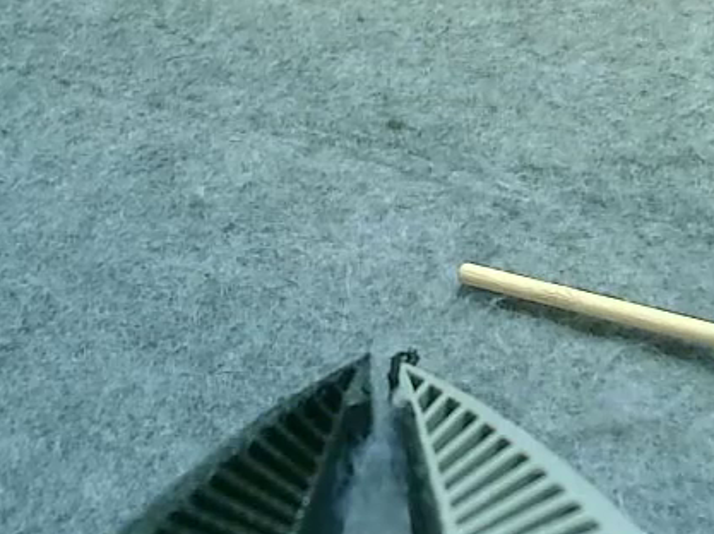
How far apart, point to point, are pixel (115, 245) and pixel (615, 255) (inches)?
5.6

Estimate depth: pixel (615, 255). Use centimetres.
19.5

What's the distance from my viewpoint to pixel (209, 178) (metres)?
0.237

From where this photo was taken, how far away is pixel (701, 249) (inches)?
7.5

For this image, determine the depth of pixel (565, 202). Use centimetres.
20.6

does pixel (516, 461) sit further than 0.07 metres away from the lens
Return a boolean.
true

